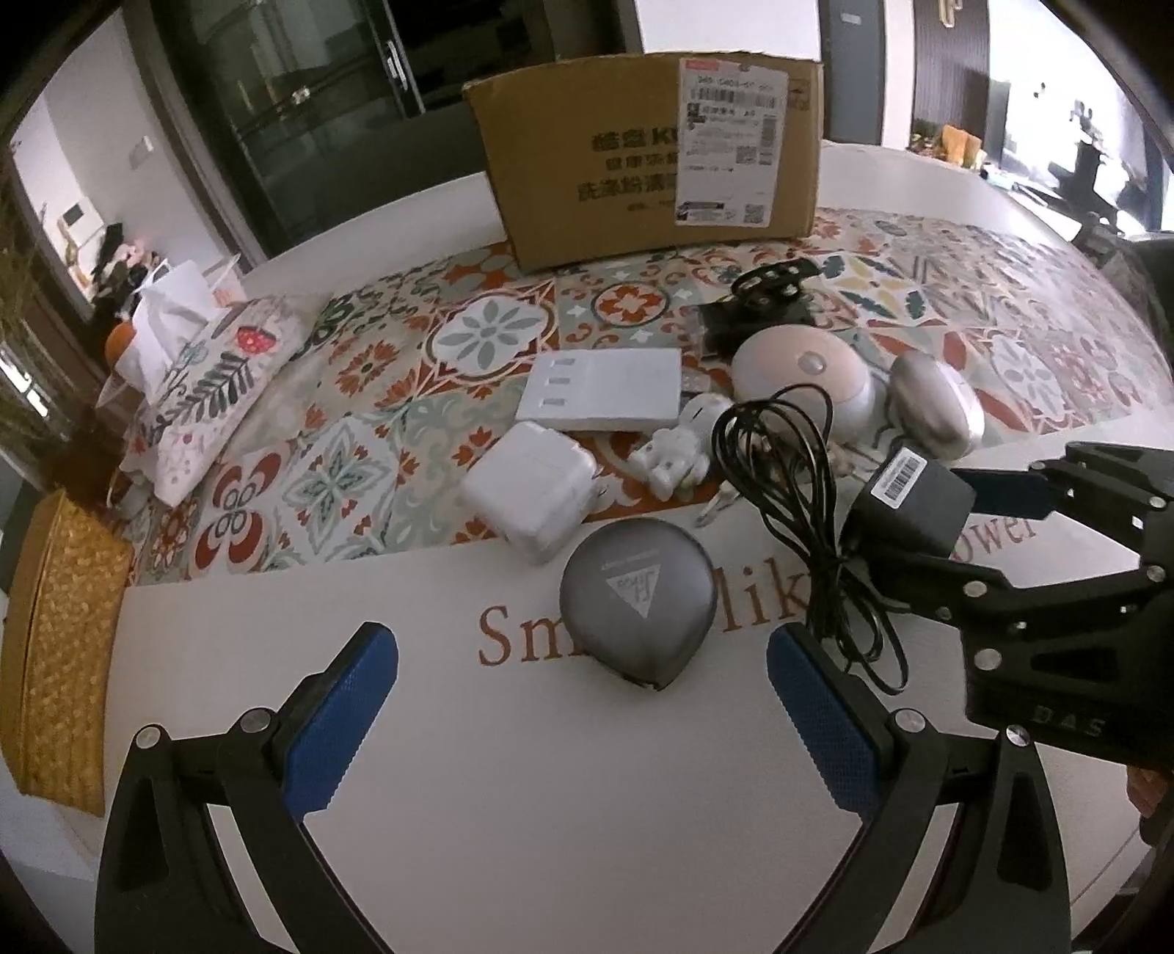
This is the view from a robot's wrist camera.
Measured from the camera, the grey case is 14.1 cm away.
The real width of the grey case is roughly 5.2 cm.
